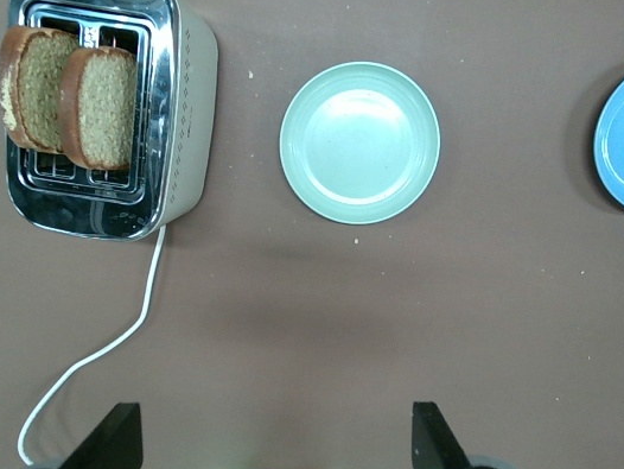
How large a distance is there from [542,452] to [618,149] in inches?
17.67

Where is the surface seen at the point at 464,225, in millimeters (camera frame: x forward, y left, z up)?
(612, -202, 13)

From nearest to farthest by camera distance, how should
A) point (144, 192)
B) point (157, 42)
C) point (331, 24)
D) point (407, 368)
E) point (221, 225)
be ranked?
point (157, 42)
point (144, 192)
point (331, 24)
point (221, 225)
point (407, 368)

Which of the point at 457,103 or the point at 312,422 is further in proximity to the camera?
the point at 312,422

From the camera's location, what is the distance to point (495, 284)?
0.629 metres

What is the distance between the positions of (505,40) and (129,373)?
676 millimetres

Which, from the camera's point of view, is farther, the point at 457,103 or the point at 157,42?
the point at 457,103

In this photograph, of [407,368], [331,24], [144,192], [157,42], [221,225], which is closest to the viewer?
[157,42]

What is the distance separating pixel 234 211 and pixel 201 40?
0.713 ft

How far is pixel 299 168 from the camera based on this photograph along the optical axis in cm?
58.6

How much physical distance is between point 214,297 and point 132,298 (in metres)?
0.116

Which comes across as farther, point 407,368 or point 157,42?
point 407,368

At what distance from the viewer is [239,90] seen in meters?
0.579

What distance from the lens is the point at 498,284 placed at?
629mm

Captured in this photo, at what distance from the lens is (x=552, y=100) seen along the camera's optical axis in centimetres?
57.7

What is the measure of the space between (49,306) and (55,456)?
0.808ft

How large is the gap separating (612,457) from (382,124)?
1.980 feet

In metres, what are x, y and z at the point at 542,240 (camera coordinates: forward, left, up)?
(0.615, -0.309, -0.008)

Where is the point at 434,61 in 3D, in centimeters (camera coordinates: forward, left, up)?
(57.0, -15.2, 21.4)

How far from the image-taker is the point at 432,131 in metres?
0.567

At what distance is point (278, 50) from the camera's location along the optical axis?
1.866 feet

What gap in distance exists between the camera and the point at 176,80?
0.413 metres

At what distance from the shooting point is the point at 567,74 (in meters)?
0.571
